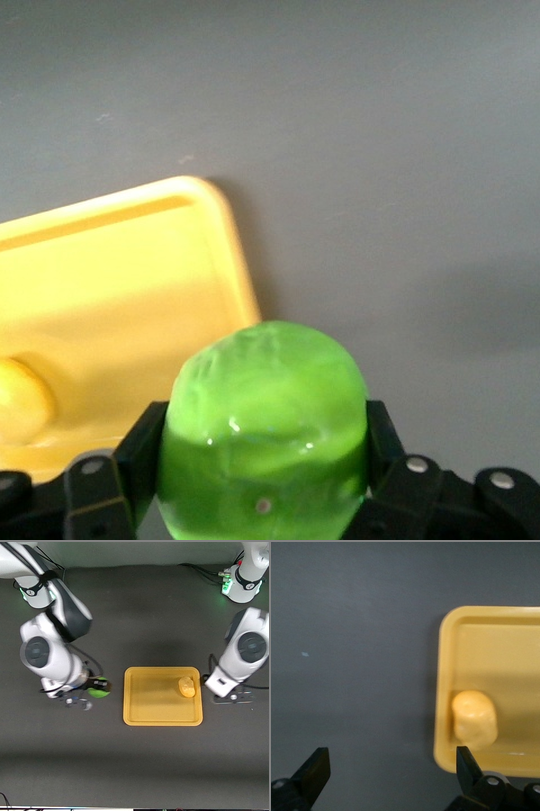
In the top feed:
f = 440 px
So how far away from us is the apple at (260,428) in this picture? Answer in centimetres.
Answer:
12.1 cm.
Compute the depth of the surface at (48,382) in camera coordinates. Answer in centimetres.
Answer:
43.1 cm.
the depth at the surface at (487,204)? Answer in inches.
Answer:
12.5 in.
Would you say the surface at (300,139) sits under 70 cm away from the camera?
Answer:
Yes.
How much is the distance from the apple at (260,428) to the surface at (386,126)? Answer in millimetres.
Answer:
262 mm.
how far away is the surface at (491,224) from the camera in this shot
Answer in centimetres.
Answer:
31.9 cm.
